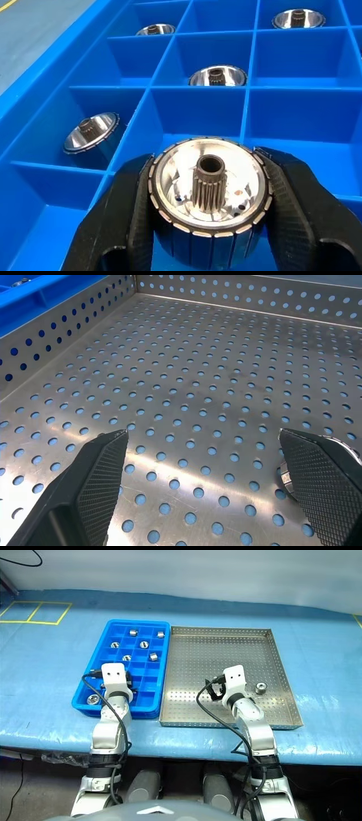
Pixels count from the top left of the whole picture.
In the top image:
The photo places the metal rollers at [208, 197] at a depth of three inches.
